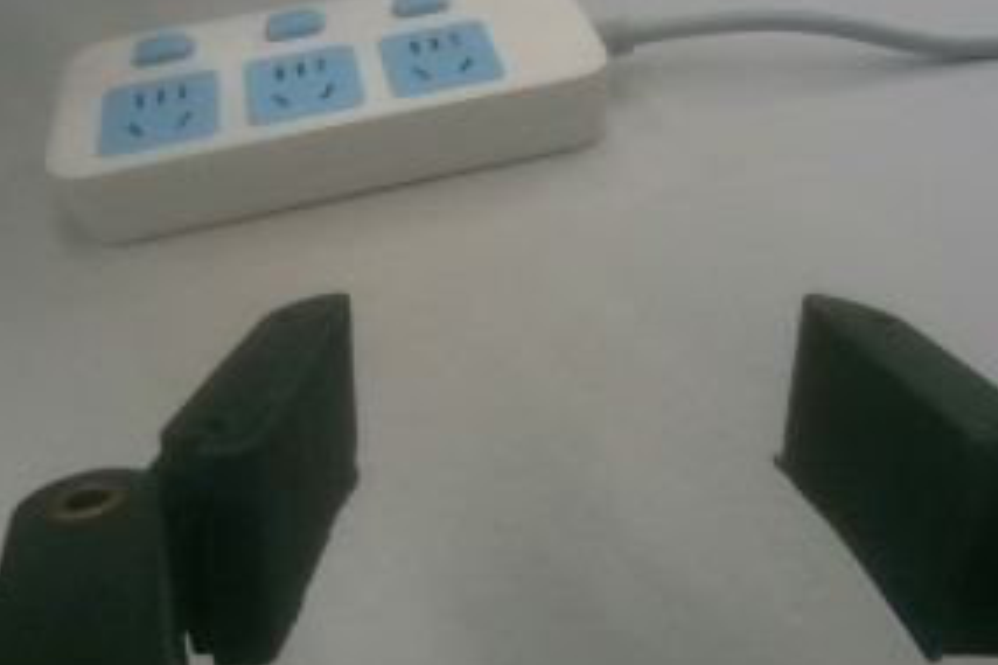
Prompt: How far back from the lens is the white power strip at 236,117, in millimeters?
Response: It's about 215 mm away.

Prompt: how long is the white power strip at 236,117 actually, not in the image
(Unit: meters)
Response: Roughly 0.162 m at its longest.

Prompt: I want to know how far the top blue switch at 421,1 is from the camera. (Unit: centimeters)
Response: Its depth is about 24.5 cm.

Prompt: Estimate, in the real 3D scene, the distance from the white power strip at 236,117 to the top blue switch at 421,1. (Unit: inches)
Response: Roughly 2.8 in in a straight line.

